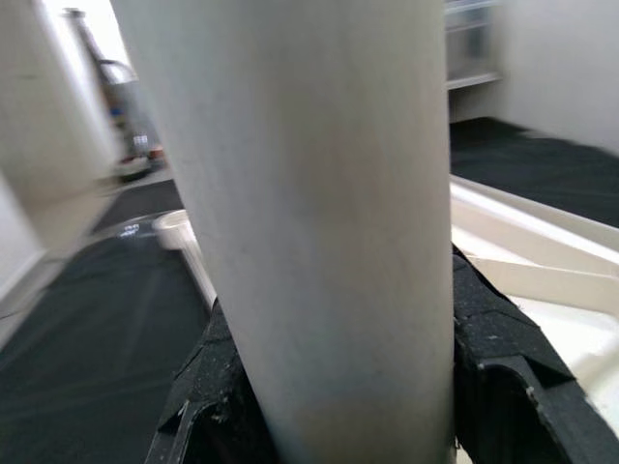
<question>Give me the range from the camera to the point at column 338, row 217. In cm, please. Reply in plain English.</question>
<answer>From the viewpoint of this photo, the point at column 338, row 217 is 4.9 centimeters away.</answer>
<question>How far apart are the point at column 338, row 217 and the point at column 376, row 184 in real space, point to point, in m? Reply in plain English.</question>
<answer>The Euclidean distance from the point at column 338, row 217 to the point at column 376, row 184 measures 0.006 meters.</answer>
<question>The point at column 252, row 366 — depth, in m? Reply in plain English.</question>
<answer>The camera is separated from the point at column 252, row 366 by 0.057 meters.</answer>
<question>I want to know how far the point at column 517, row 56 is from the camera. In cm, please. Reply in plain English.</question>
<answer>The z-distance from the camera to the point at column 517, row 56 is 77.8 centimeters.</answer>
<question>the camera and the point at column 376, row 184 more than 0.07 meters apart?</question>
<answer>no</answer>
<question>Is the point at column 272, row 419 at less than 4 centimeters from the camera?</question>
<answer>no</answer>
